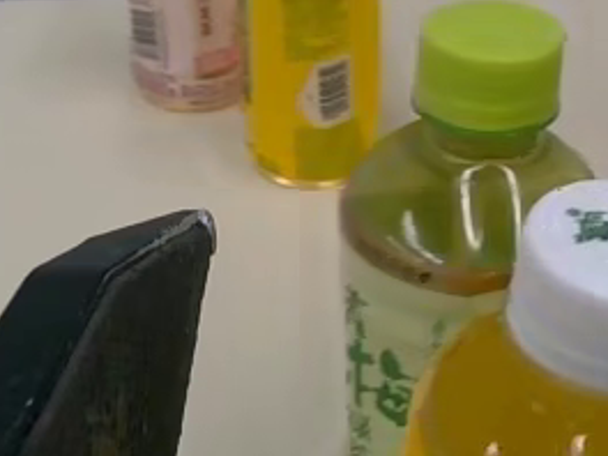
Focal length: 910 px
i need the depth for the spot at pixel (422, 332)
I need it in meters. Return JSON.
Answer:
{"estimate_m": 0.190}
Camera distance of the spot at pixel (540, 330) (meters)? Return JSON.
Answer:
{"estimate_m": 0.120}
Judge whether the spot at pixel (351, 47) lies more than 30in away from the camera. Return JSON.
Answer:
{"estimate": false}
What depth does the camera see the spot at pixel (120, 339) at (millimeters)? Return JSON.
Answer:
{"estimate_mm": 78}
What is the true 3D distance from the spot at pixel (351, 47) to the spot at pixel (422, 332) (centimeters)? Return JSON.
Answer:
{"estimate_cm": 19.7}
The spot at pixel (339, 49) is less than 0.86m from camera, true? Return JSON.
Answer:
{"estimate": true}
